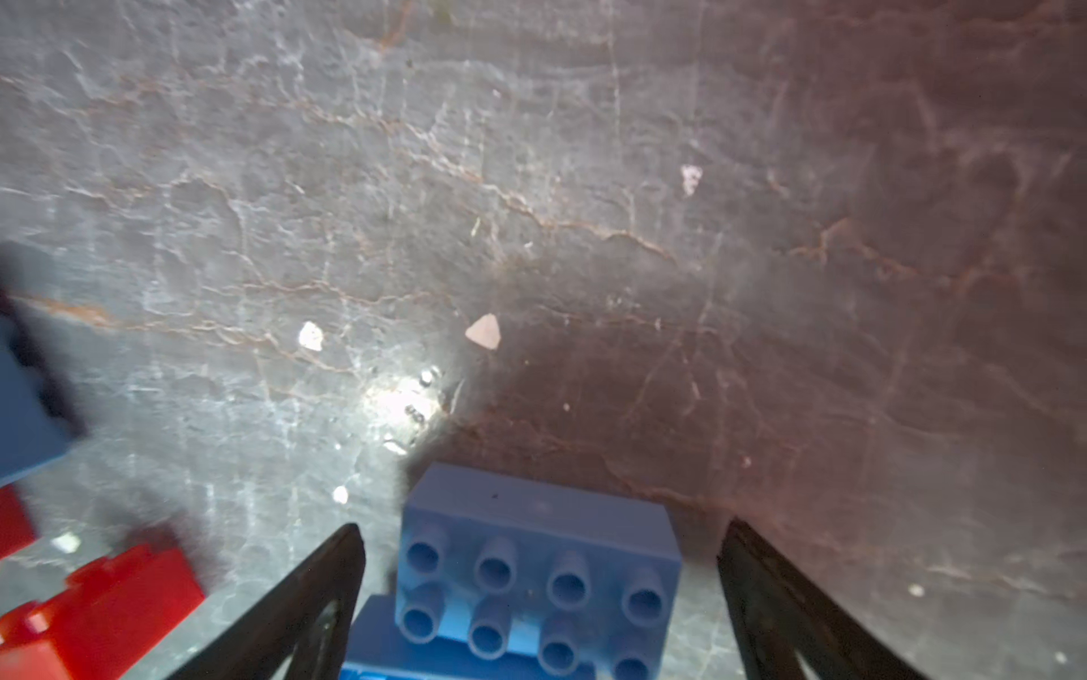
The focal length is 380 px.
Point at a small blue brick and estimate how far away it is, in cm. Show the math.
Position in the image: (530, 562)
Endpoints: (400, 551), (673, 602)
Size in the image = √((673 - 400)² + (602 - 551)²) = 278 px
Physical size ≈ 6.1 cm
Distance from the camera = focal length · physical size / size in the image = 380 · 6.1 / 278 = 8.3 cm
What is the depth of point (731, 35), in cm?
8.2
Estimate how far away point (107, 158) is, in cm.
10.2
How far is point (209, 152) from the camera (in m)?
0.099
